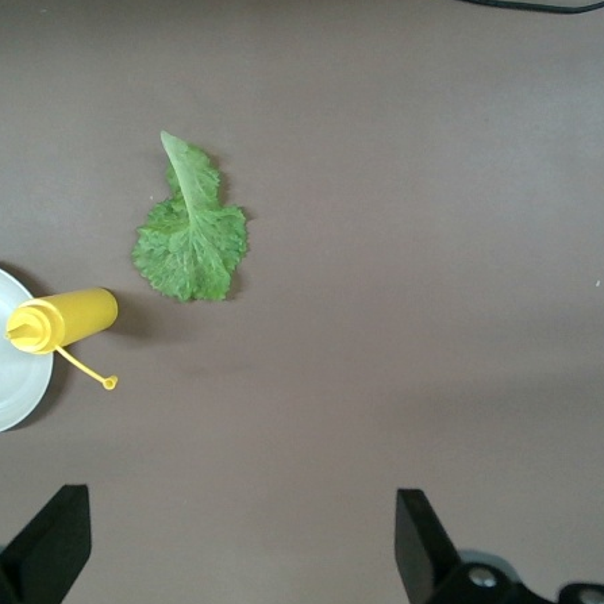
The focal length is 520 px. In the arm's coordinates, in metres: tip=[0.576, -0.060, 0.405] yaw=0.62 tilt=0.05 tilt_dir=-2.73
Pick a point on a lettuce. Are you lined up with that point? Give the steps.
Lettuce: at (193, 233)
Where the gripper would land: (287, 325)
Offset right in the picture ~ -0.096 m
Offset up in the picture ~ 0.100 m
Picture right, in the arm's axes = (cos(yaw), sin(yaw)) = (cos(0.62), sin(0.62)) = (0.814, 0.581)
Picture up, in the arm's axes = (-sin(yaw), cos(yaw)) = (-0.581, 0.814)
Move = offset right * picture right + offset up * picture up = -0.096 * (0.814, 0.581) + 0.100 * (-0.581, 0.814) = (-0.136, 0.026) m
Target = tip + move = (0.576, -0.060) + (-0.136, 0.026) = (0.440, -0.034) m
Length of the move = sqrt((-0.136)**2 + 0.026**2) = 0.138 m
Lined up (within 0.02 m)? 0.138 >= 0.02, so no
